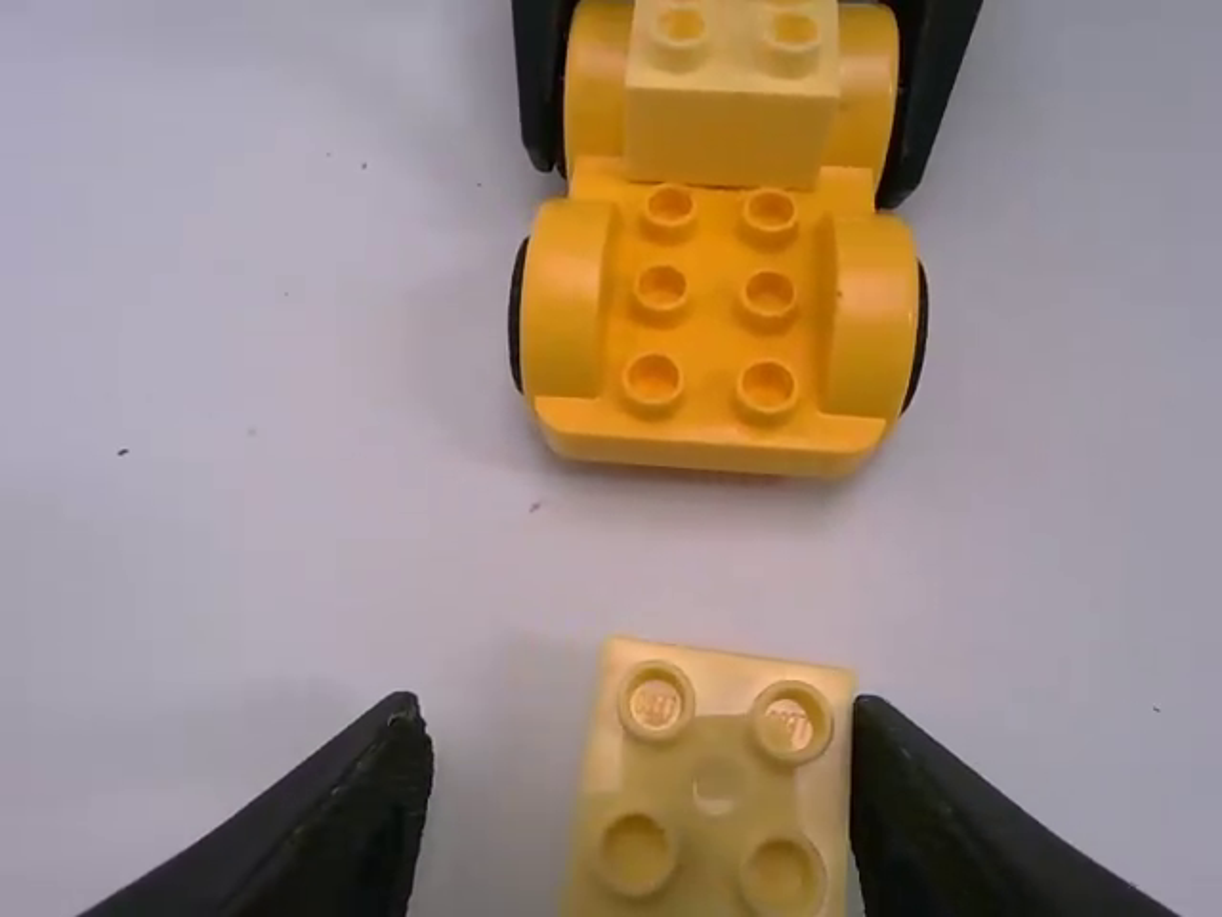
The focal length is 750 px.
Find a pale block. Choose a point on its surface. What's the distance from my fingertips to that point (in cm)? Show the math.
Where the fingertips would meet: at (631, 736), depth ≈ 9.5 cm
Pale block: at (715, 789), depth ≈ 8.8 cm
Ahead = object depth - fingertip depth = 8.8 - 9.5 = -0.7 cm
Right of the fingertips ≈ 1.0 cm
Down from the fingertips ≈ 0.4 cm
Straight-line distance = √(ahead² + right² + down²) = √((-0.7)² + 1.0² + 0.4²) = 1.3 cm
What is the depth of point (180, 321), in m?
0.146
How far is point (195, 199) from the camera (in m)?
0.159
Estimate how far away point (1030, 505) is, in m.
0.123
